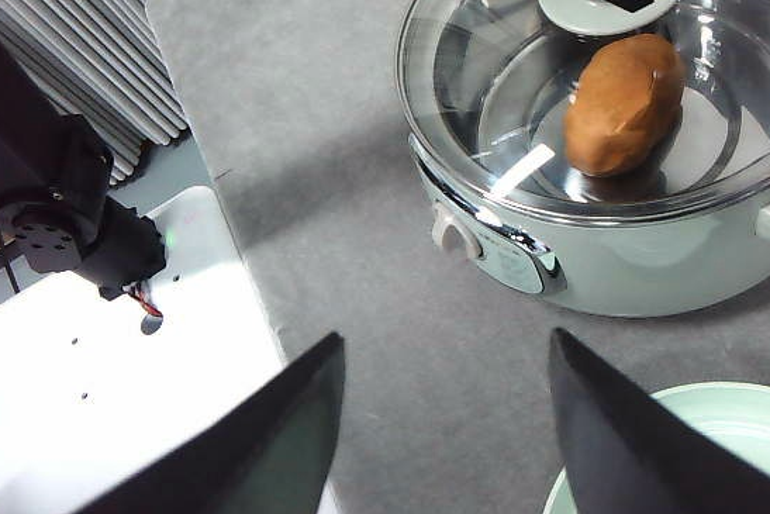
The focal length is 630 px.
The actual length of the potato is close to 90 millimetres.
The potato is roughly 64 millimetres across.
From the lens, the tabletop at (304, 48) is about 603 millimetres away.
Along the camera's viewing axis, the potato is 350 millimetres out.
